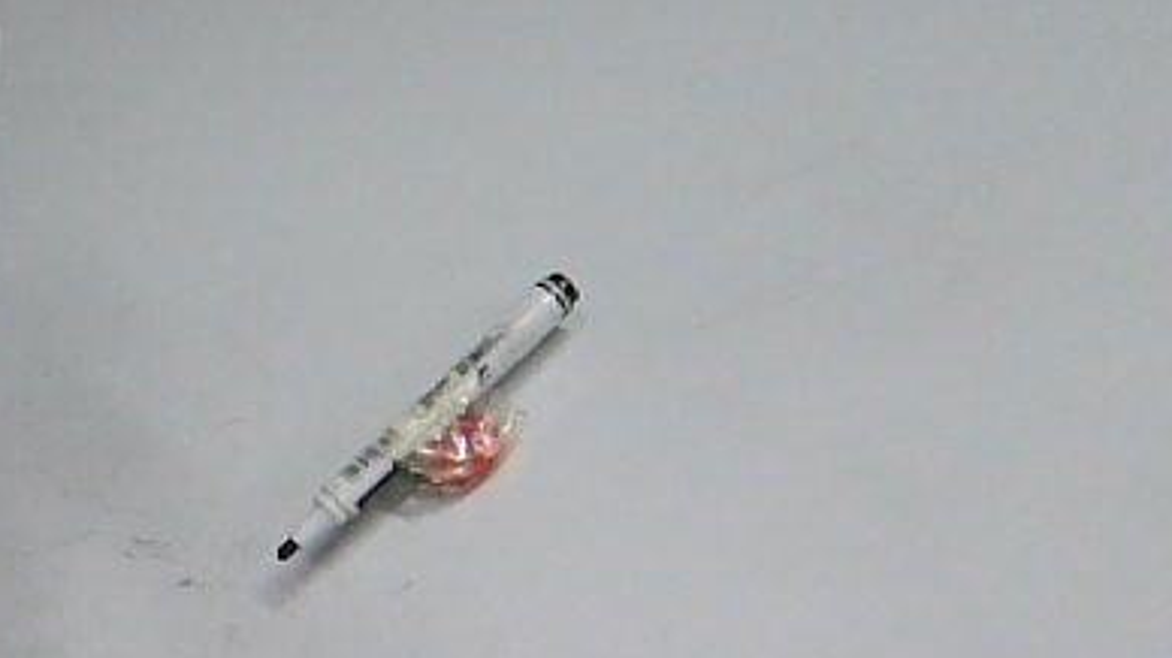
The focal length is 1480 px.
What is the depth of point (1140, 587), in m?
0.38
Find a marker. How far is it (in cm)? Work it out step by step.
Pixel: (505, 345)
Edge pixels: (278, 559), (571, 283)
Size in the image = sqrt((571 - 278)^2 + (559 - 283)^2) = 403 px
True size: about 13.5 cm
Depth = focal length * true size / size in the image = 1480 * 13.5 / 403 = 49.6 cm
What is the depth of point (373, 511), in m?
0.49
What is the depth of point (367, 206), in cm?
58.0
